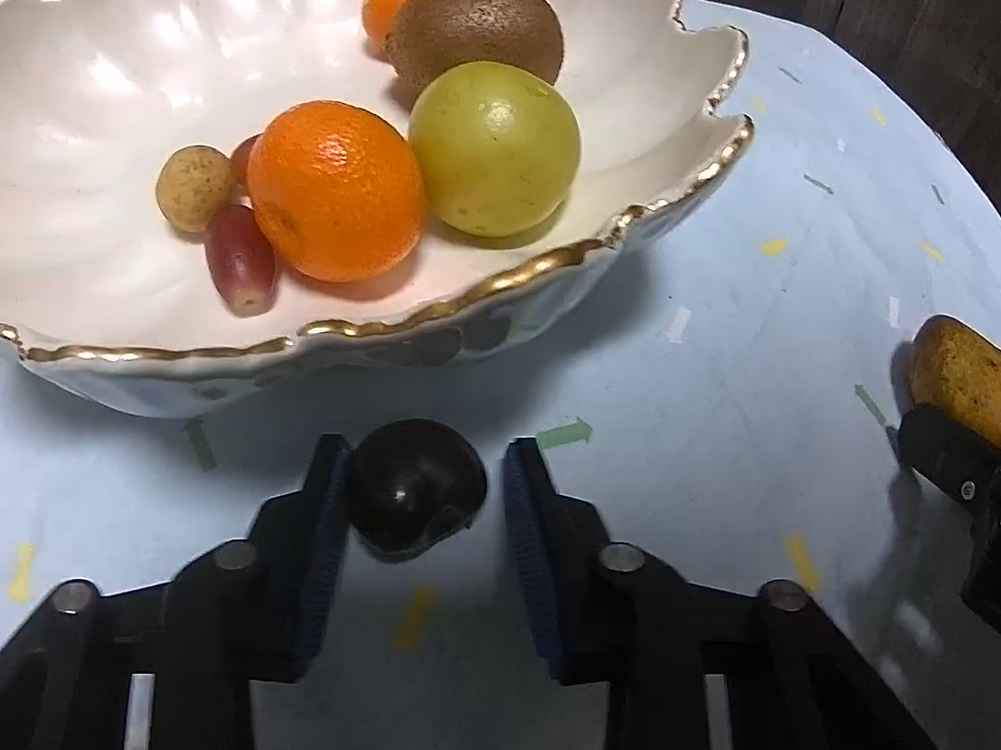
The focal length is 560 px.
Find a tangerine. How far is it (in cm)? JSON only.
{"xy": [335, 183], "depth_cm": 12.2}
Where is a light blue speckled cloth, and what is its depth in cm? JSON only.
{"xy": [725, 368], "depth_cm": 14.2}
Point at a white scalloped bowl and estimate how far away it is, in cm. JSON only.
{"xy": [36, 253], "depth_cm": 14.1}
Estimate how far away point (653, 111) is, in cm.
15.9
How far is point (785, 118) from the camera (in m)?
0.228
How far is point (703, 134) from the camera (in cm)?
11.6
